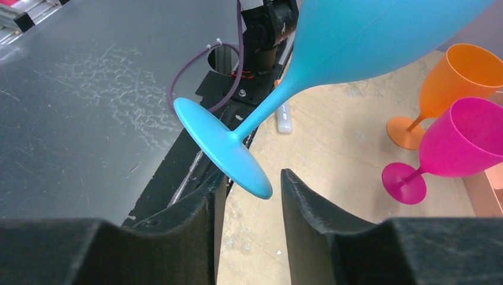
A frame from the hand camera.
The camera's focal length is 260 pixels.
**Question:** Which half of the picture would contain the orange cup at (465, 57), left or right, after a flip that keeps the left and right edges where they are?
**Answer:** Right

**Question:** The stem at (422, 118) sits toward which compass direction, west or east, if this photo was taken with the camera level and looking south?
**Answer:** West

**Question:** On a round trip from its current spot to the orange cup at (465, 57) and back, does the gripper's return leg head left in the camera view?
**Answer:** Yes

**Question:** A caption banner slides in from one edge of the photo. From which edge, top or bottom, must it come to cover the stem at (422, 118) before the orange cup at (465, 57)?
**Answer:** Bottom

